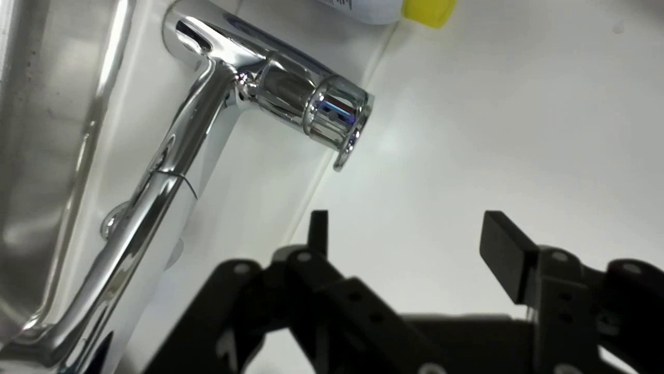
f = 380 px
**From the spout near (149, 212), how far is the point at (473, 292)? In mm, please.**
About 269 millimeters.

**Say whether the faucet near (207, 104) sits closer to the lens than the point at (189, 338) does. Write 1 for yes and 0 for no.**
0

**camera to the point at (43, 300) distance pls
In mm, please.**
About 389 millimeters.

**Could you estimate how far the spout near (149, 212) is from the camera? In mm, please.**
About 231 millimeters.

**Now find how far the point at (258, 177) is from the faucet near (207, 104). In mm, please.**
About 122 millimeters.

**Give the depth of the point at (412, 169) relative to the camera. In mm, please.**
About 345 millimeters.

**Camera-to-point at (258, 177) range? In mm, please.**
About 394 millimeters.

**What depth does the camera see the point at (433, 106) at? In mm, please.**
About 330 millimeters.

